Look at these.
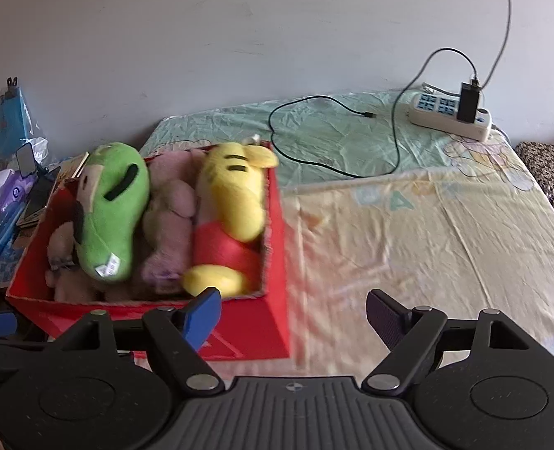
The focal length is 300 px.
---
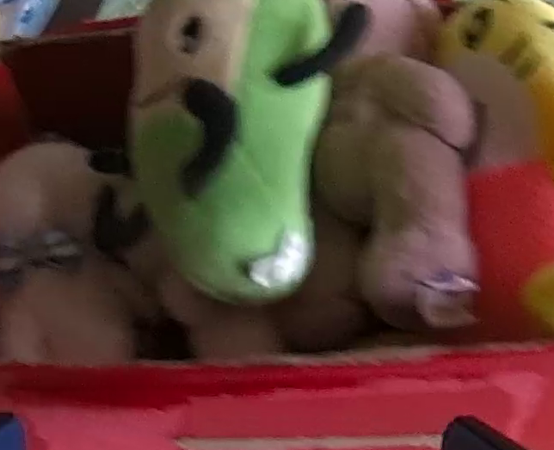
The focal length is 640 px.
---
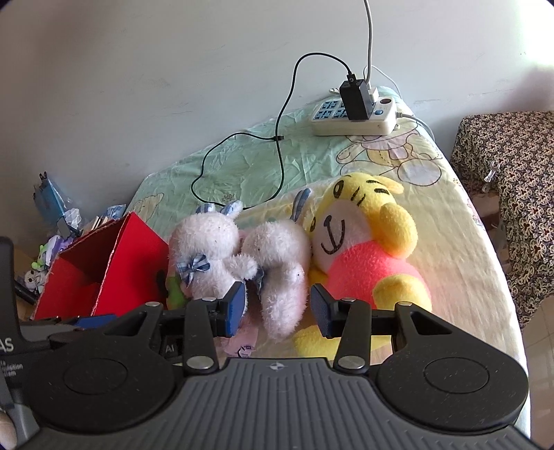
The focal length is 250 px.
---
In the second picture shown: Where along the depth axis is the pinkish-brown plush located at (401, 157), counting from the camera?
The pinkish-brown plush located at (401, 157) has a depth from the camera of 22.3 cm.
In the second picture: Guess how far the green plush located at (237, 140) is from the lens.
From the lens, the green plush located at (237, 140) is about 19.6 cm away.
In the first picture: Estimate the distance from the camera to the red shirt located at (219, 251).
The depth of the red shirt located at (219, 251) is 23.4 cm.
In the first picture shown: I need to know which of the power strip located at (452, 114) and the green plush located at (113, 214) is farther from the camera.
Depth comparison of the power strip located at (452, 114) and the green plush located at (113, 214): the farther is the power strip.
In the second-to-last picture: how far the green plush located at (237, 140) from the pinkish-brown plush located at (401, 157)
Measured in 3D, the distance from the green plush located at (237, 140) to the pinkish-brown plush located at (401, 157) is 6.2 cm.
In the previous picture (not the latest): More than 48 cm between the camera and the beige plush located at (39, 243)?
no
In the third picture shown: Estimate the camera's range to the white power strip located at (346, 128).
The distance between the lens and the white power strip located at (346, 128) is 42.7 cm.
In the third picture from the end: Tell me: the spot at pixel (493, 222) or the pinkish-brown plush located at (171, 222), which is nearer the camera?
Depth-wise, of the spot at pixel (493, 222) and the pinkish-brown plush located at (171, 222), the nearer is the pinkish-brown plush located at (171, 222).
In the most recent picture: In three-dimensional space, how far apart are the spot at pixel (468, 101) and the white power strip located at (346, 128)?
Measured point to point, the spot at pixel (468, 101) and the white power strip located at (346, 128) are 44.3 cm apart.
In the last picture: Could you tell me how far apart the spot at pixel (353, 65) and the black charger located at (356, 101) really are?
Measured point to point, the spot at pixel (353, 65) and the black charger located at (356, 101) are 21.3 cm apart.
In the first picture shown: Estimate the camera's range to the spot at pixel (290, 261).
The spot at pixel (290, 261) lies at roughly 36.6 cm from the camera.
